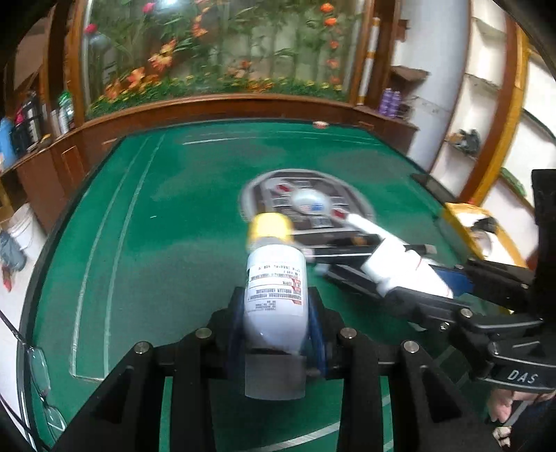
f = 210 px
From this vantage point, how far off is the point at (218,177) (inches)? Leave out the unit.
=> 12.8
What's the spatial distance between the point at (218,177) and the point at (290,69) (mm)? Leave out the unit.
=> 1195
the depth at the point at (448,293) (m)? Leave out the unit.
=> 0.094
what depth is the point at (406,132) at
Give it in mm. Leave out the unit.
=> 1297
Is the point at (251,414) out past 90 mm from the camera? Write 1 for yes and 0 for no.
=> 1
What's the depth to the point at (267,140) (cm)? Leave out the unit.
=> 45.5
